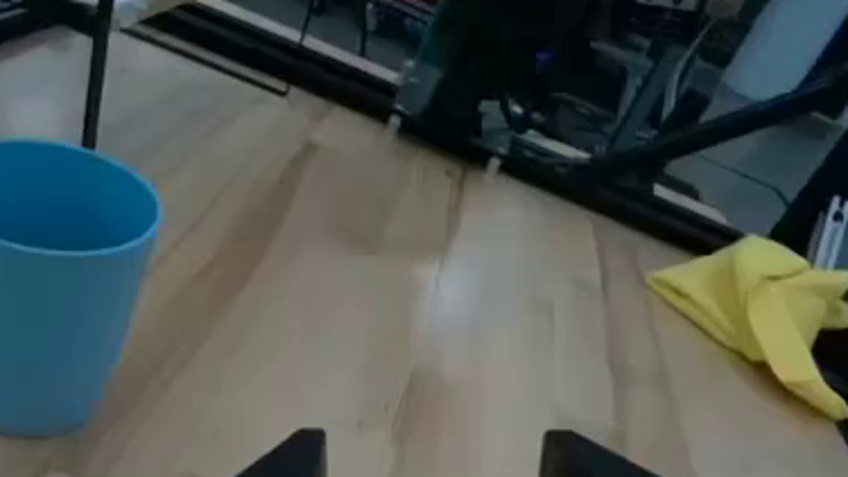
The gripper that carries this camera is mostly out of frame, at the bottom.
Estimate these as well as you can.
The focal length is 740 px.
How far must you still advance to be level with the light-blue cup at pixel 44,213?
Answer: For the fingertips to be even with the light-blue cup at pixel 44,213, the arm must advance 0.200 metres.
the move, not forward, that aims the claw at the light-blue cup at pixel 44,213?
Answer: The alignment correction needed for the light-blue cup at pixel 44,213 in the gripper's own frame is 0.147 metres to the left and 0.004 metres up.
